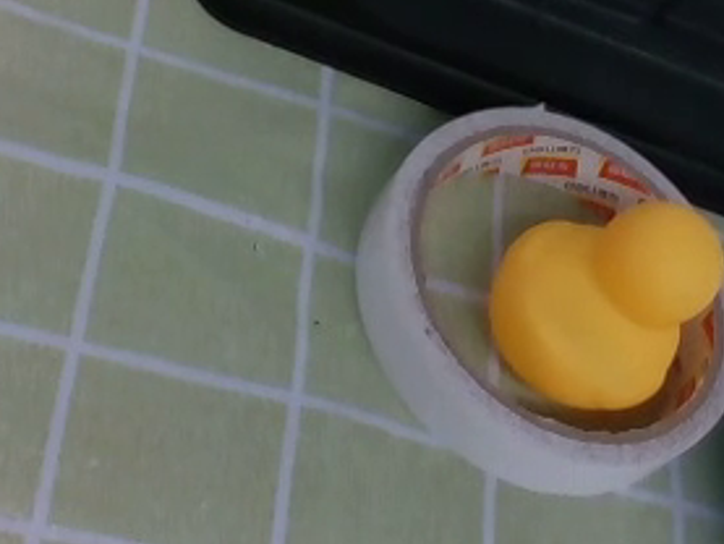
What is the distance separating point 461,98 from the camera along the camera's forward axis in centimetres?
39.5

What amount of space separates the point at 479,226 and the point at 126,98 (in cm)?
9.1

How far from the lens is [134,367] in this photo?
329 millimetres

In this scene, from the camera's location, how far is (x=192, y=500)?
319 millimetres

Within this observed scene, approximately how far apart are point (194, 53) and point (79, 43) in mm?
28

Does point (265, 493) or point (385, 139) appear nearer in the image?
point (265, 493)

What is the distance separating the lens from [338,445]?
0.34 meters

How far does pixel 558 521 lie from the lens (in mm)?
350

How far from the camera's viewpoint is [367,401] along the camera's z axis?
13.63 inches

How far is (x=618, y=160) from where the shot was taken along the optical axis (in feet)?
1.27

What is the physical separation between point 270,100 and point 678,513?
13.6 cm

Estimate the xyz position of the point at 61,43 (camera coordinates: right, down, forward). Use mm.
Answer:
(-69, -53, 363)

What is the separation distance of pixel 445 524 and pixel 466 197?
87 millimetres

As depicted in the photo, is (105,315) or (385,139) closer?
(105,315)

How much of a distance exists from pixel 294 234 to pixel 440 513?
72mm

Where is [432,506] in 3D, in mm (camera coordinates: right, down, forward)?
(15, 50, 340)

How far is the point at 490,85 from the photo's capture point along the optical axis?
39.3cm

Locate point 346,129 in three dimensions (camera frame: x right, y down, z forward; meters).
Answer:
(-0.004, -0.035, 0.383)

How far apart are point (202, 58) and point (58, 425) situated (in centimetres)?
10.4

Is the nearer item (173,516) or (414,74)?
(173,516)

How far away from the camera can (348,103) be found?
38.8cm
